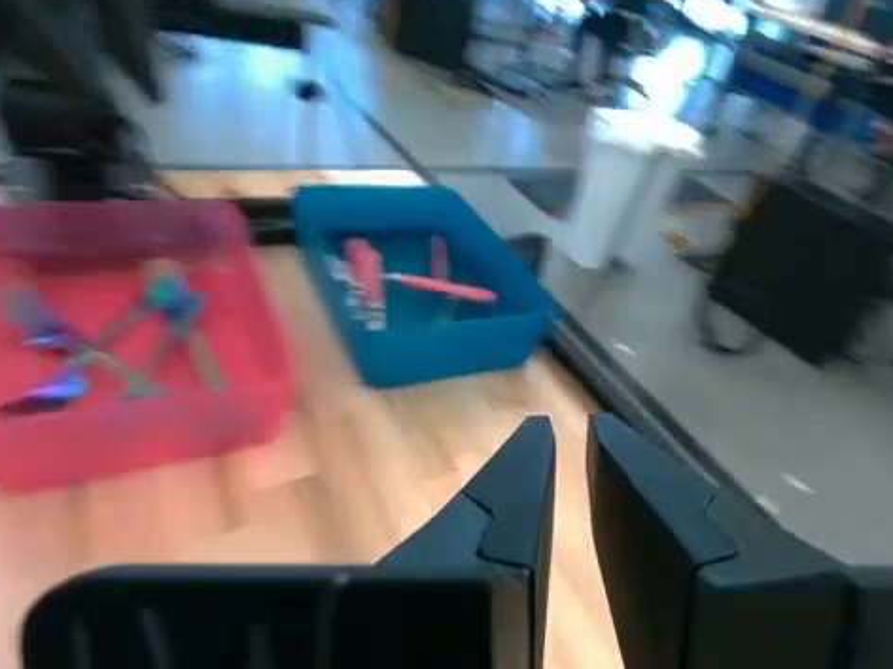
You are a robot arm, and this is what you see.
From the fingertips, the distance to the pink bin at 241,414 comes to 348 millimetres.
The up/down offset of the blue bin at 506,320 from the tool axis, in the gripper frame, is 117 millimetres down.
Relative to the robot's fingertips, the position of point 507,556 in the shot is lower.
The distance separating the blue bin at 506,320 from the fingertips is 410 millimetres.
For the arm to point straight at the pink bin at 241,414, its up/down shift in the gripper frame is 135 millimetres down.
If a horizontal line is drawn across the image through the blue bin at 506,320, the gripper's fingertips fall below it.
